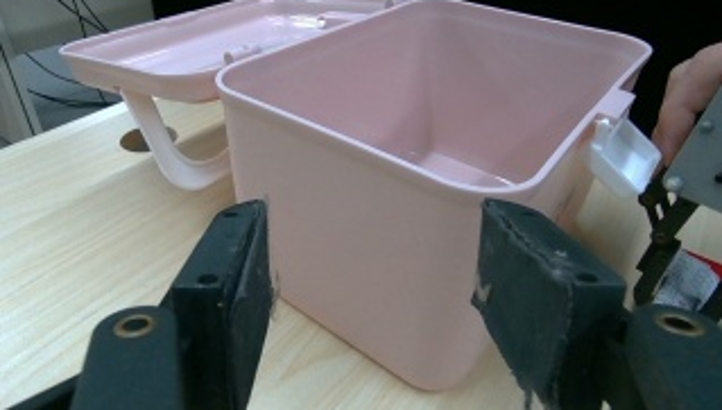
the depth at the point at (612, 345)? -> Around 7.1 cm.
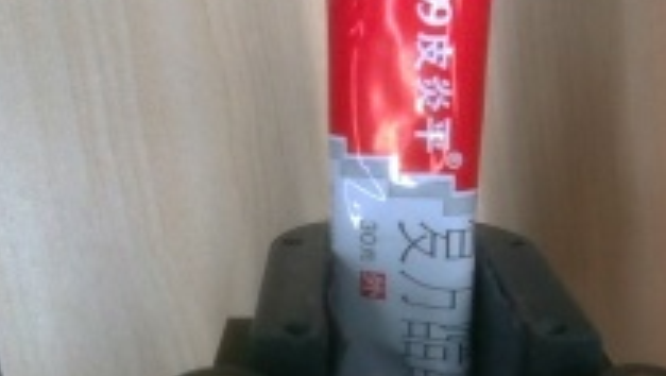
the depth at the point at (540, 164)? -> Around 17.3 cm.
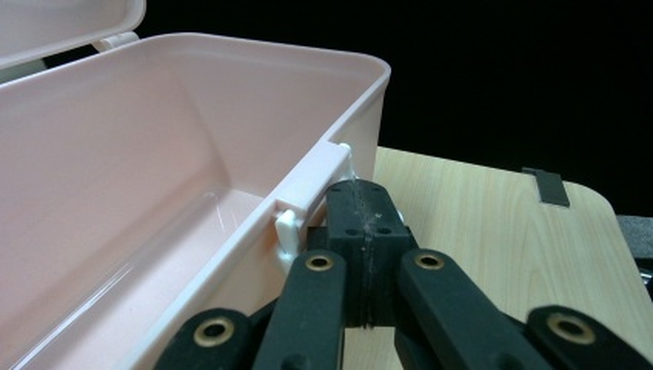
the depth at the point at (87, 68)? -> Around 18.2 cm.
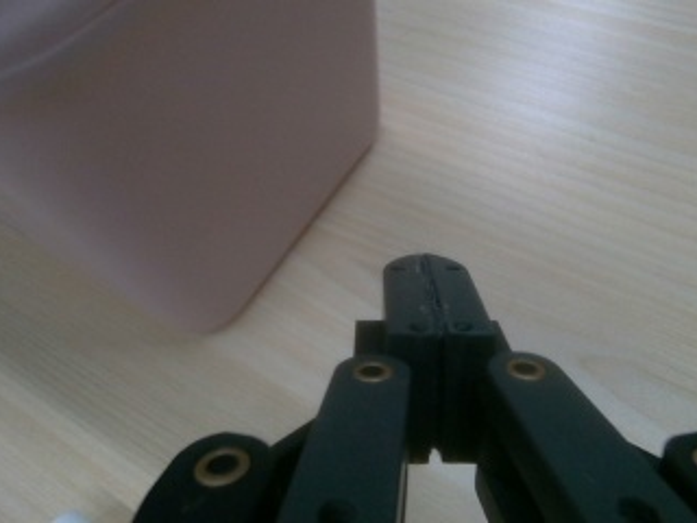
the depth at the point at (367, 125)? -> Around 22.1 cm.
